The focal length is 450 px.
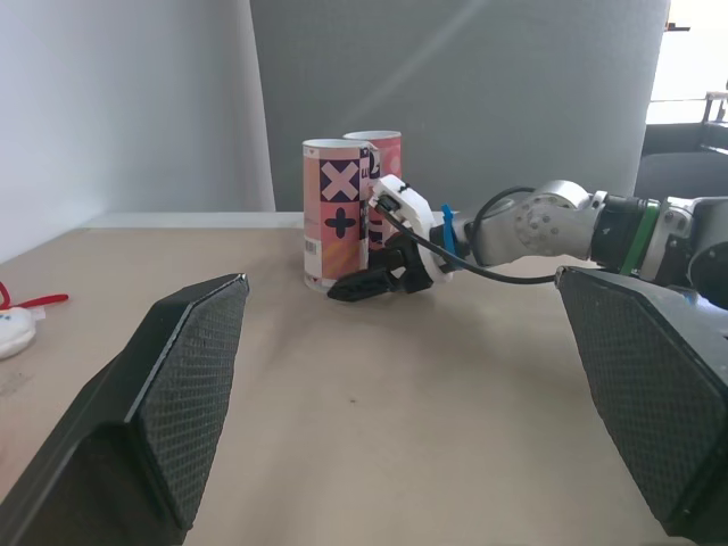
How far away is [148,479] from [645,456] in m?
0.07

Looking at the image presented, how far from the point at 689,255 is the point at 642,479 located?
0.31 metres

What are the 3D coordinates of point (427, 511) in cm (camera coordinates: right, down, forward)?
(3.4, 13.0, 24.1)

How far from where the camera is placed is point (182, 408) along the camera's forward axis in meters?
0.07

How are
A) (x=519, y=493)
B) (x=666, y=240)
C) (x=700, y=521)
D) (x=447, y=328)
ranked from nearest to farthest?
(x=700, y=521) → (x=519, y=493) → (x=666, y=240) → (x=447, y=328)

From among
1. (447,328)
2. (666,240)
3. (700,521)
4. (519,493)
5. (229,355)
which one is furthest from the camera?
(447,328)

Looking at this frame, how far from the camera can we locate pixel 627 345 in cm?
7.5

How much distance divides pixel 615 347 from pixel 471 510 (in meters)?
0.20

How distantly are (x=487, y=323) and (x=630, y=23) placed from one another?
80.1cm

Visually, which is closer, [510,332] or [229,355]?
[229,355]

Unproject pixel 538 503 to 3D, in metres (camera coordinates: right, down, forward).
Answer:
(0.095, 0.126, 0.241)

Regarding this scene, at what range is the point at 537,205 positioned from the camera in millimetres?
366

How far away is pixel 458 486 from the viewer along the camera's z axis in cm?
25.4

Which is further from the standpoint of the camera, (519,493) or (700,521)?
(519,493)

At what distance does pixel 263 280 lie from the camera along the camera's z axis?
541 millimetres

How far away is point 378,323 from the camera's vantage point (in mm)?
434

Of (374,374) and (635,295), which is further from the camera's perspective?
(374,374)

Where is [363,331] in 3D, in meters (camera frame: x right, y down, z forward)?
(-0.002, 0.056, 0.421)

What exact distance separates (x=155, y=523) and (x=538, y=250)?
36.9 centimetres

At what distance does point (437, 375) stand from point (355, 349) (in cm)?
7.8

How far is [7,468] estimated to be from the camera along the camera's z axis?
0.923 ft

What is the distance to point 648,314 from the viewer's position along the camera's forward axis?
0.07 meters

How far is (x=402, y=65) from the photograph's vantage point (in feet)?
3.09
